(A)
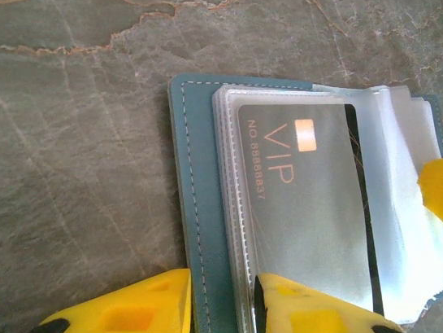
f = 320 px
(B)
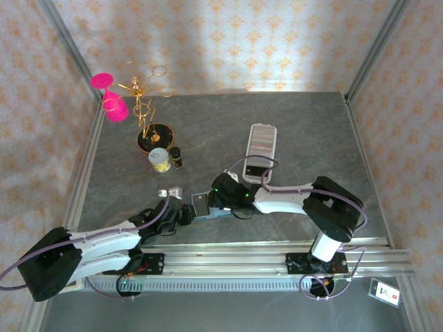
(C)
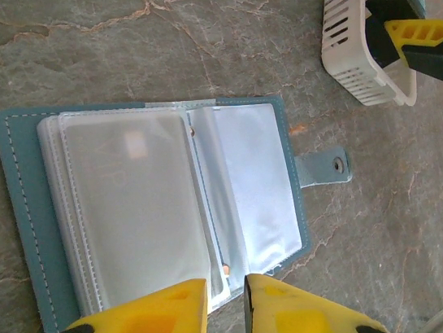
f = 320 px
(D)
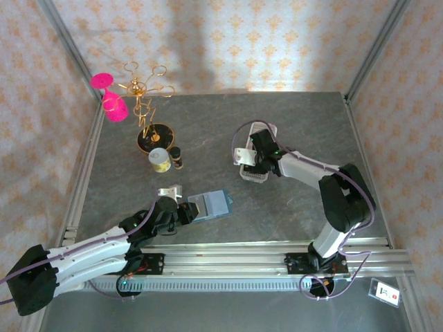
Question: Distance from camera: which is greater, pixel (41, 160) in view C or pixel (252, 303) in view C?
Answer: pixel (41, 160) in view C

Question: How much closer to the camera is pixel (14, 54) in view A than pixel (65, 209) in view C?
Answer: 3.0 centimeters

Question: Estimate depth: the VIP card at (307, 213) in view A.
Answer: 10.7 centimeters

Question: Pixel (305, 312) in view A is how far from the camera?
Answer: 6.9 centimeters

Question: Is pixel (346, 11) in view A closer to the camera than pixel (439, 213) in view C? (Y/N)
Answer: Y

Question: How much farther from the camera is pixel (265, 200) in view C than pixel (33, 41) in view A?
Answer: 10.0 centimeters

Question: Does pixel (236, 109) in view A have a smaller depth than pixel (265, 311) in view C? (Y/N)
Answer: N

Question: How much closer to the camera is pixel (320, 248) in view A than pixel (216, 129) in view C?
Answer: 5.5 centimeters

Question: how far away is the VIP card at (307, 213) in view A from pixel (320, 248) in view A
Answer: 1.3 centimeters

